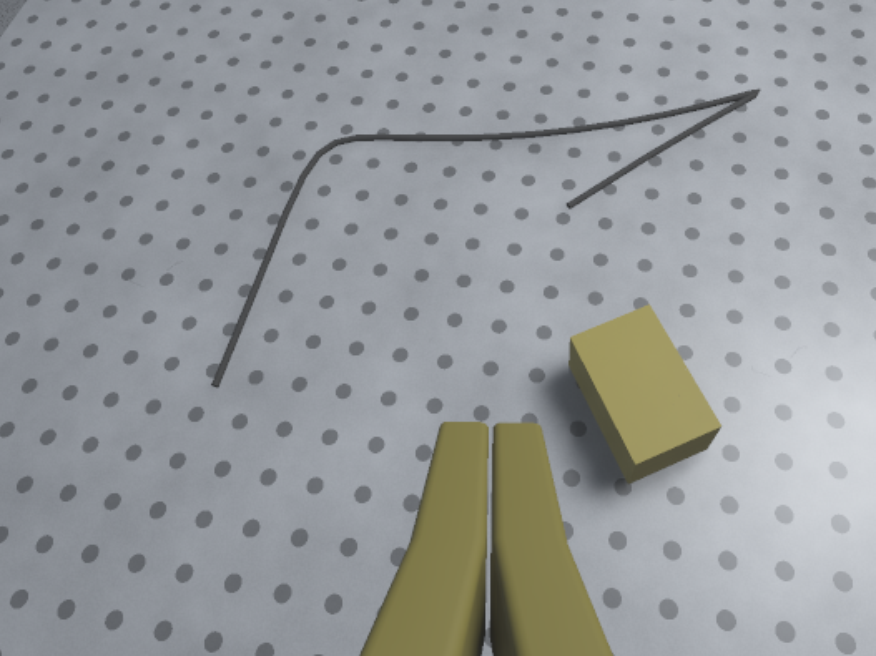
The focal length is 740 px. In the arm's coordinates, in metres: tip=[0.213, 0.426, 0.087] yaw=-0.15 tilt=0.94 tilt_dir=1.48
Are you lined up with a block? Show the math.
Block: pixel (642, 394)
Going straight down, the gripper lands at: (527, 599)
Offset right in the image: about 0.045 m
Offset up in the image: about 0.069 m
Image right, in the arm's axes = (cos(yaw), sin(yaw)) = (cos(-0.15), sin(-0.15)) = (0.989, -0.149)
Image up, in the arm's axes = (-sin(yaw), cos(yaw)) = (0.149, 0.989)
Move = offset right * image right + offset up * image up = 0.045 * (0.989, -0.149) + 0.069 * (0.149, 0.989) = (0.055, 0.062) m
New position = tip + move = (0.213, 0.426) + (0.055, 0.062) = (0.268, 0.488) m
Length of the move = sqrt(0.055^2 + 0.062^2) = 0.083 m
Lined up (within 0.02 m)? 0.083 >= 0.02, so no
